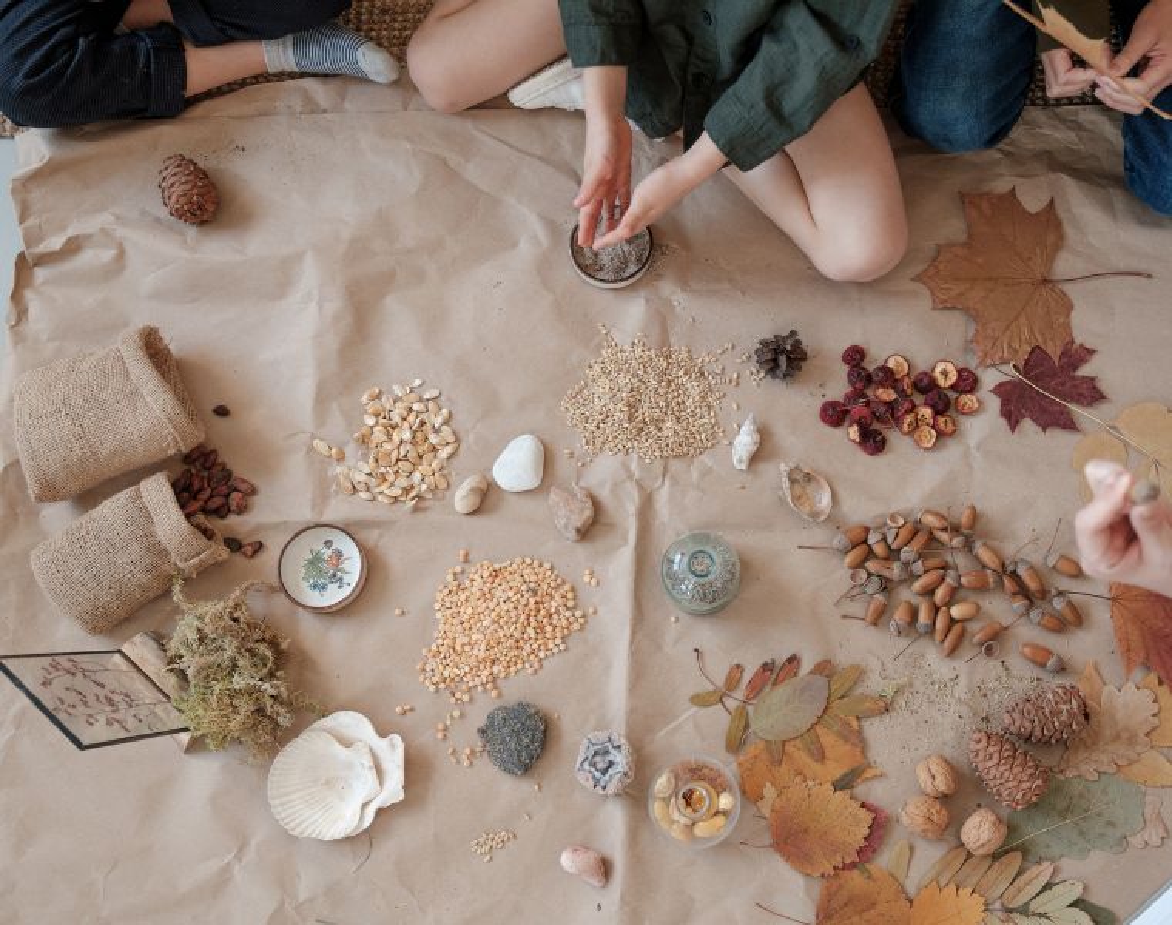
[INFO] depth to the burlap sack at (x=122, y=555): 1.2 m
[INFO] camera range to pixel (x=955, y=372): 1.3 m
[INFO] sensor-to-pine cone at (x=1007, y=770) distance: 1.2 m
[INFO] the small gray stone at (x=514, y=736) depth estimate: 1.2 m
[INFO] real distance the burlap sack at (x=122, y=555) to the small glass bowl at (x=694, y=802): 0.5 m
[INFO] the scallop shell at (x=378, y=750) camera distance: 1.2 m
